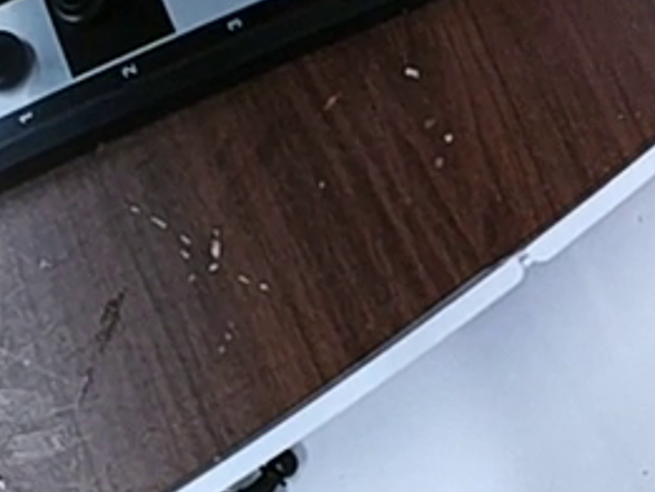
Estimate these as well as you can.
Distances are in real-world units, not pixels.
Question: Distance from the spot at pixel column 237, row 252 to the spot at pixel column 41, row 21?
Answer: 0.086 m

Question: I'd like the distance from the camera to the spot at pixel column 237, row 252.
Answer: 0.235 m

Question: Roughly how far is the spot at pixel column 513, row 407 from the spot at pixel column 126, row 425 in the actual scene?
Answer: 0.106 m

